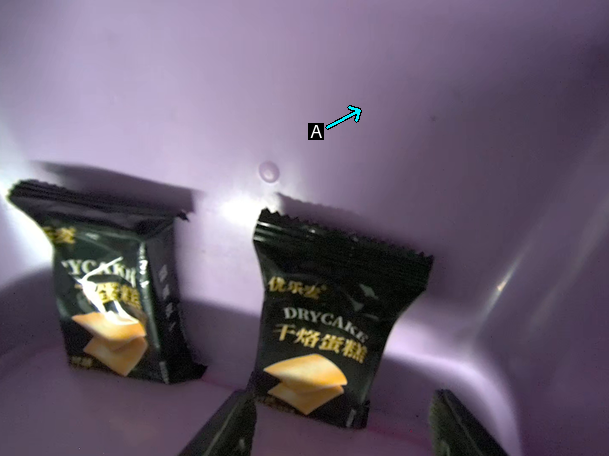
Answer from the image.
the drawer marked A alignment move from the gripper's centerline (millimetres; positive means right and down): 4, -85
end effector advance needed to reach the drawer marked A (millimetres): 37
